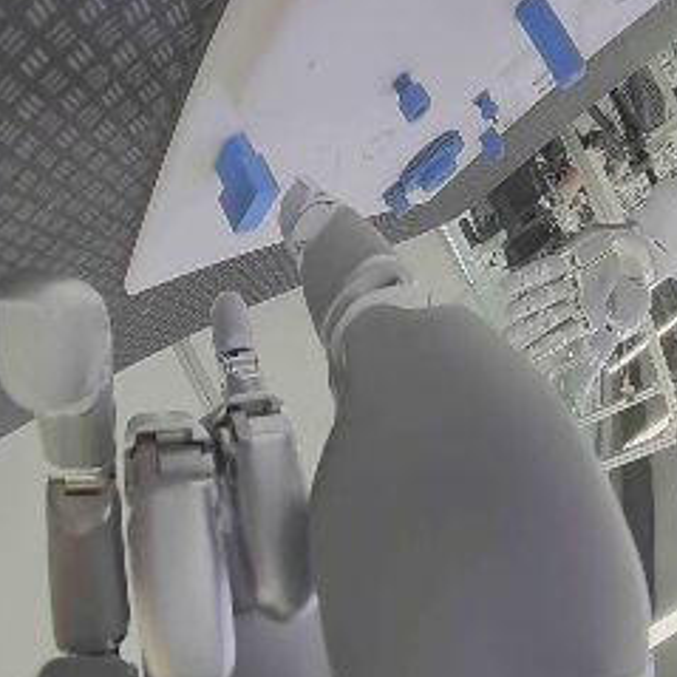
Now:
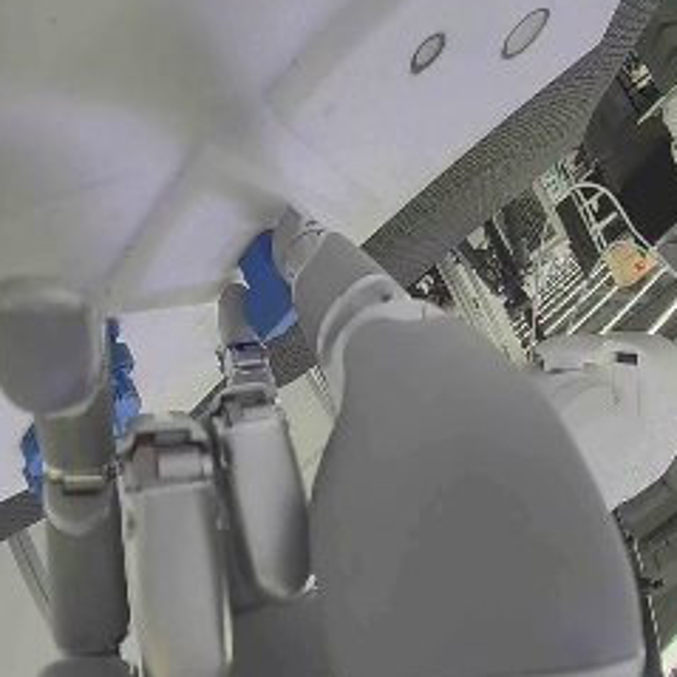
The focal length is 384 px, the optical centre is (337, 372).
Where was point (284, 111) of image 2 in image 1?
[579, 12]
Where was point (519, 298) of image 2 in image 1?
[642, 159]
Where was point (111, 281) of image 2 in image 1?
[508, 64]
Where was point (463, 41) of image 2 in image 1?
out of view
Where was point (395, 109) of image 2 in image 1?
[604, 13]
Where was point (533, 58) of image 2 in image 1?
out of view
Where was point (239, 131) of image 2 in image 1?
[566, 17]
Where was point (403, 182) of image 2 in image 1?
[591, 46]
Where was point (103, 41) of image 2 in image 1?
out of view
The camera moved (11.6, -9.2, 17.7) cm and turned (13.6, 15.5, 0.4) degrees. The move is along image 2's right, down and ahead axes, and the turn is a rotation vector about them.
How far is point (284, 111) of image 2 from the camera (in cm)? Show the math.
Same point in image 1: (579, 12)
Lens distortion: too large to triangulate
Depth ≈ 8.8 cm
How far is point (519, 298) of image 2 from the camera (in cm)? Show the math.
Same point in image 1: (642, 159)
Lens distortion: too large to triangulate
Depth ≈ 70.0 cm
